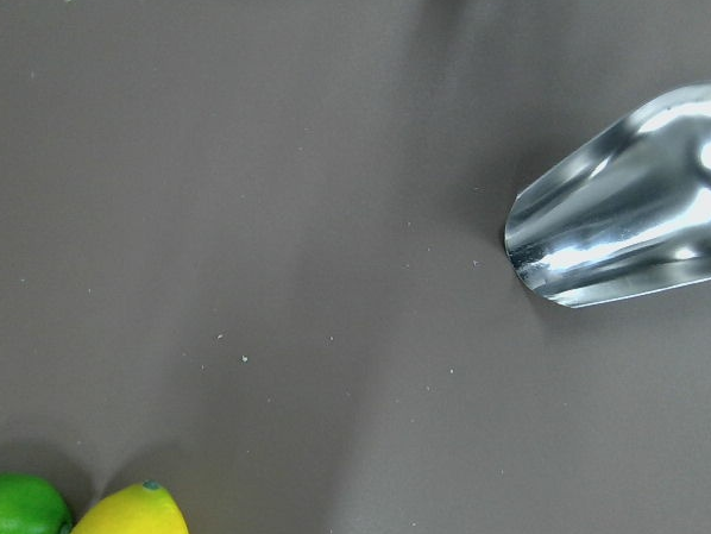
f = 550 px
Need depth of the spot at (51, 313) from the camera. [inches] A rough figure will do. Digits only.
13
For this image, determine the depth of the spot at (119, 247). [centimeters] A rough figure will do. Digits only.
33
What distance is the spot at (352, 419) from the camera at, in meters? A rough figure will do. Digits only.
0.31
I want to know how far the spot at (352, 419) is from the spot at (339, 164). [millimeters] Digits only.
148
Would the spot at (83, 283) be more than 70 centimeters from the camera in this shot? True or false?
False
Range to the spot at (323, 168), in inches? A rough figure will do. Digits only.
13
